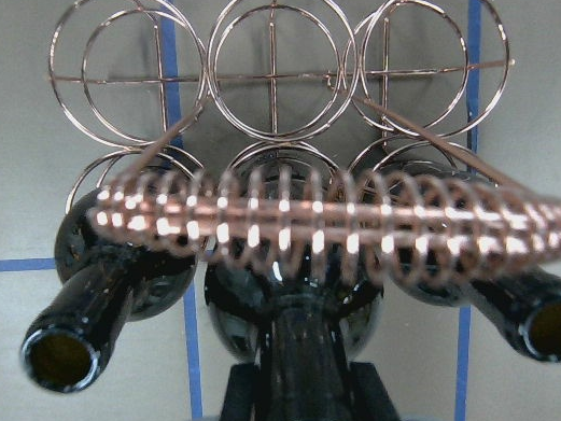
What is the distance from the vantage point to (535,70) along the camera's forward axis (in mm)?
399

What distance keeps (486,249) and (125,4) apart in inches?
12.67

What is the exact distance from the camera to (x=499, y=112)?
404 mm

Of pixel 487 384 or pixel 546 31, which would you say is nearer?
pixel 546 31

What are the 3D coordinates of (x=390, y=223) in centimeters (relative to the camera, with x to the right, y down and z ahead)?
(3.8, 0.4, 17.5)

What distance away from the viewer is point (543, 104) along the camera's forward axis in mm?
405

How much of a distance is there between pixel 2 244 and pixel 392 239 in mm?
358

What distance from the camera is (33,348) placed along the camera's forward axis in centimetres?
16.7

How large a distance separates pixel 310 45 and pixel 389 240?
0.250 meters

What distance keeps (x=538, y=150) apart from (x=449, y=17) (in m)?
0.131

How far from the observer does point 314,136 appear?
0.374 m

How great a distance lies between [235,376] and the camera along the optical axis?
14.9cm

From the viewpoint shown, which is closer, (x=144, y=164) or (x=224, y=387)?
(x=144, y=164)

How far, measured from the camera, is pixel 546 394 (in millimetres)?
458

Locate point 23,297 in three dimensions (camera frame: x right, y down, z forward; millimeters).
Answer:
(-220, 75, 420)

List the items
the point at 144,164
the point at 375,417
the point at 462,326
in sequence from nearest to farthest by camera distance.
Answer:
the point at 375,417, the point at 144,164, the point at 462,326

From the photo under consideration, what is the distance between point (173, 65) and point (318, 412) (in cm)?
32.2

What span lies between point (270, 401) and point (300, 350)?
0.067ft

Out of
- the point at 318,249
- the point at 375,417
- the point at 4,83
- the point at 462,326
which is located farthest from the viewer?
the point at 462,326

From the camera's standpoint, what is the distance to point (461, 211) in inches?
7.29

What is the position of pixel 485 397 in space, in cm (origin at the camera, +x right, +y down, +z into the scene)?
(18.5, 17.0, 45.6)

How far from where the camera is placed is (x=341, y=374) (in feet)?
0.460
